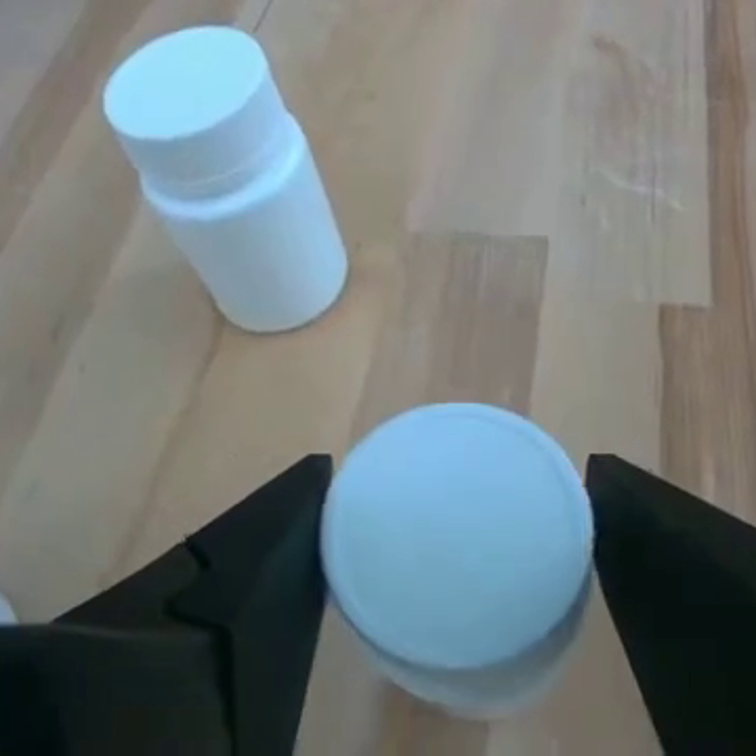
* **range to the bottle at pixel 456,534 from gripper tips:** 2.2 cm
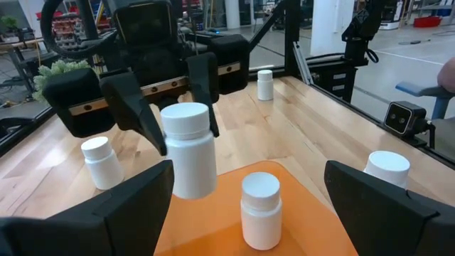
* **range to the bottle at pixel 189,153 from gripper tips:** 6.4 cm
